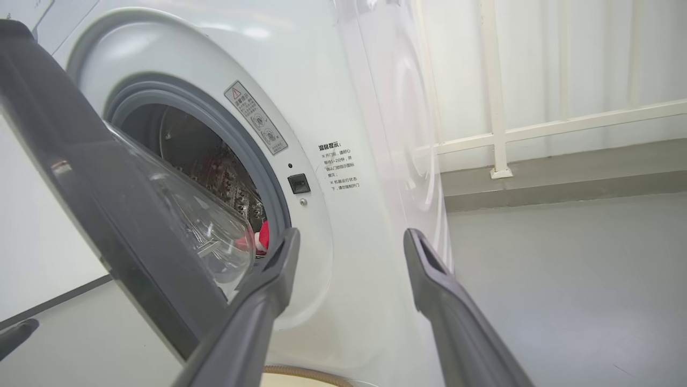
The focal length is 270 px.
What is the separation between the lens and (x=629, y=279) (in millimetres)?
528

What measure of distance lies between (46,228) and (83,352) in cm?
88.8

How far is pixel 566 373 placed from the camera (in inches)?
16.54

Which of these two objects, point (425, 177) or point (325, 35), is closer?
point (325, 35)

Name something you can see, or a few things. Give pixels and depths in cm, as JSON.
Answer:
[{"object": "door", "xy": [96, 178], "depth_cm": 13.0}, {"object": "white washing machine", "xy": [333, 107], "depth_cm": 21.6}, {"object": "white railing", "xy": [536, 128], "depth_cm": 84.3}]

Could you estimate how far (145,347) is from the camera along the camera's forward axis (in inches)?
33.18

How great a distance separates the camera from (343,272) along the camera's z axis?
11.68 inches

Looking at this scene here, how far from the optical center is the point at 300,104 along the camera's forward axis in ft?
0.739

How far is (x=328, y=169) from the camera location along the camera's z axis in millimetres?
243

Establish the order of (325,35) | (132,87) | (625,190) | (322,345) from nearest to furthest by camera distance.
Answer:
(325,35)
(132,87)
(322,345)
(625,190)

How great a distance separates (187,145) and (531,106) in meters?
1.031

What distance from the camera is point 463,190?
3.105ft

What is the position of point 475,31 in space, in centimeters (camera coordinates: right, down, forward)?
(42.3, -50.8, 80.7)

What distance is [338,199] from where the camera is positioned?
25.4 centimetres

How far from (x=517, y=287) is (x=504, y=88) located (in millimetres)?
643

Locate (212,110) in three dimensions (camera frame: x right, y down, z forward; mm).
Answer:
(-140, -89, 283)

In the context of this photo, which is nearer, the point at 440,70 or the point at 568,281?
the point at 568,281

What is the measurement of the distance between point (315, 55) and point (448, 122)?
0.871 m
